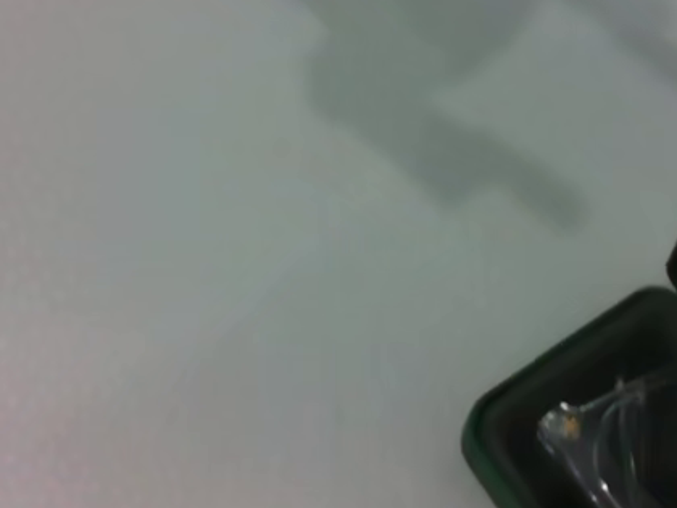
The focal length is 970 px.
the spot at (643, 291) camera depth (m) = 0.228
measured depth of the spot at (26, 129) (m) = 0.263
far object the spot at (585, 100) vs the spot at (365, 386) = spot at (585, 100)
